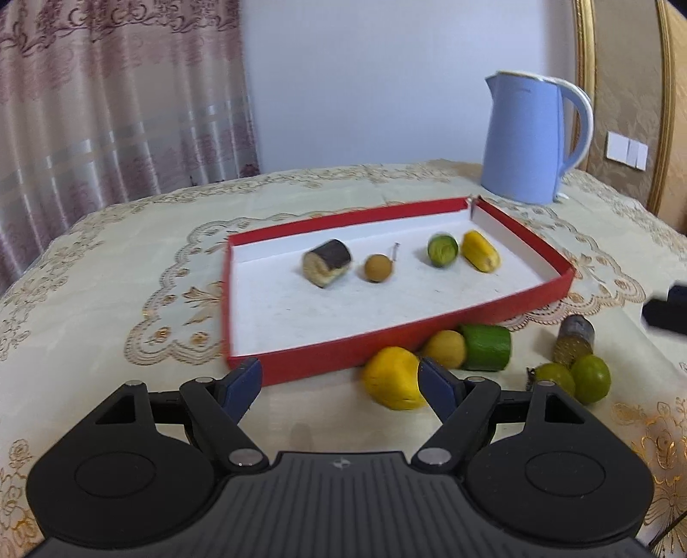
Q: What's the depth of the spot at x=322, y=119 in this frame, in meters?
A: 1.178 m
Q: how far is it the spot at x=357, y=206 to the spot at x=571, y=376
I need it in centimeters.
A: 37.3 cm
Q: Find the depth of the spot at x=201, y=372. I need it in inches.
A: 8.9 in
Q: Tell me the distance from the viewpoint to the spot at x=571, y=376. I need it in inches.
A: 6.8 in
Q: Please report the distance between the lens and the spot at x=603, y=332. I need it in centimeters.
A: 22.8 cm
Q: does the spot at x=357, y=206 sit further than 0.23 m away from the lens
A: Yes
